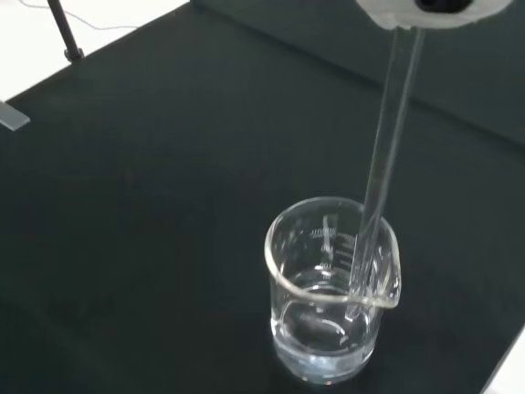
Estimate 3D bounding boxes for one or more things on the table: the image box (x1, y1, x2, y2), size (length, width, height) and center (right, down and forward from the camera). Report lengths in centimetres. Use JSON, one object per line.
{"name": "glass beaker", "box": [265, 197, 401, 385], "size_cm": [6.4, 6.4, 9.6], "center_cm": [3.6, 5.8, 31.1]}

